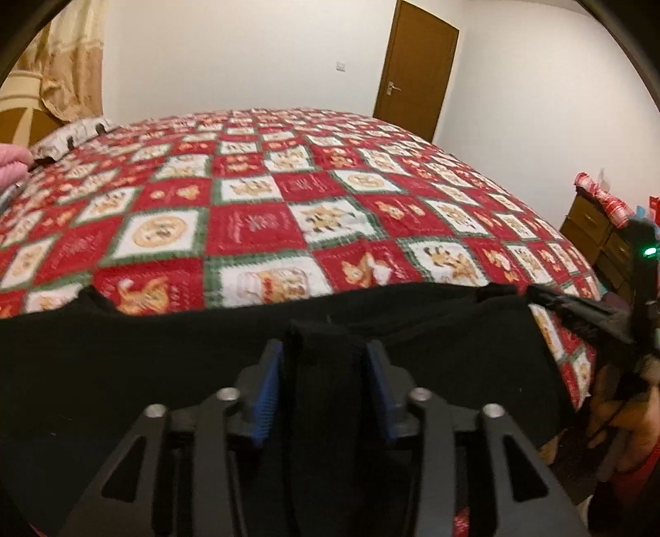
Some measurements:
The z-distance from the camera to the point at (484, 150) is 184.5 centimeters.
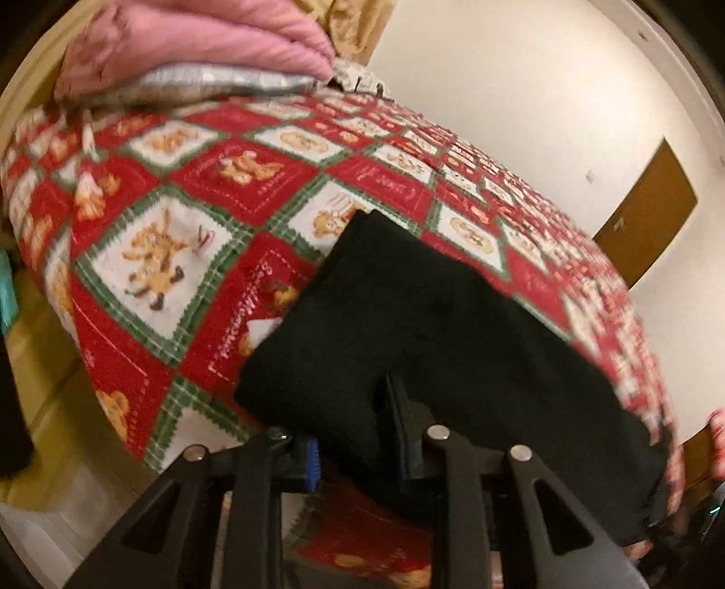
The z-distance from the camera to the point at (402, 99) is 170.8 centimeters.
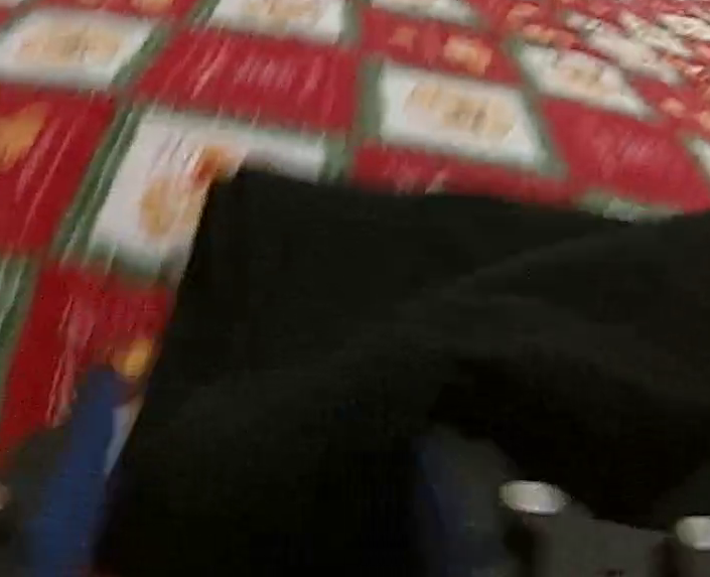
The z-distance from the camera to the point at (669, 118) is 35.2 centimeters.
